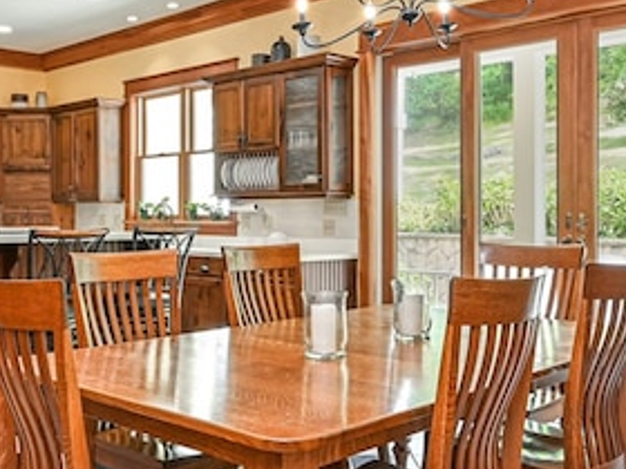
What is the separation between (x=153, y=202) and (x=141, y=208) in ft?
0.73

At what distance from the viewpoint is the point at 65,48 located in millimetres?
7501

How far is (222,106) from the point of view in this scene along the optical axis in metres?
5.79

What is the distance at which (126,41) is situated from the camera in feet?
22.6

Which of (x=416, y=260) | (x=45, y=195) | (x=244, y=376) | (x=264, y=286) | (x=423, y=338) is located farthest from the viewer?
(x=45, y=195)

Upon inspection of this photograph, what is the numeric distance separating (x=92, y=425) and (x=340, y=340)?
2.59 ft

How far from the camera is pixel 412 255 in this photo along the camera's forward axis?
16.9ft

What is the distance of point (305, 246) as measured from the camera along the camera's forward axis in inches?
221

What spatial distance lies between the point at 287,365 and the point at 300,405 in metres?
0.42

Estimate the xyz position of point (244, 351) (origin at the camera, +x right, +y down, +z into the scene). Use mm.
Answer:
(-206, 349, 2276)

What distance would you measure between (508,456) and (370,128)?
3.59 metres

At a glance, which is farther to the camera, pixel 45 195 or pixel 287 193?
pixel 45 195

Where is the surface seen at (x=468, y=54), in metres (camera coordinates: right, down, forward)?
(0.92, -1.08, 4.81)

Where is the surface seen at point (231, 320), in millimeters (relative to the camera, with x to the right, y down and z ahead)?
(-316, 329, 2921)

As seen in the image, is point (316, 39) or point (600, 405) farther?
point (316, 39)

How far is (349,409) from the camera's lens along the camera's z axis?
165cm

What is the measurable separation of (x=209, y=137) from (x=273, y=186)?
1278mm

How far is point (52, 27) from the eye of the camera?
22.0ft

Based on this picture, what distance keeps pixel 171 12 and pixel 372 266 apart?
2820 millimetres

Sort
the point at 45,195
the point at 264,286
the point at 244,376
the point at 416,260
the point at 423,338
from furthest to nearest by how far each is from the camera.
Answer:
the point at 45,195, the point at 416,260, the point at 264,286, the point at 423,338, the point at 244,376

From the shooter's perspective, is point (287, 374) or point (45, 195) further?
point (45, 195)

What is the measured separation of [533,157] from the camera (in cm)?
460

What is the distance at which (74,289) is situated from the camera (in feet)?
8.26
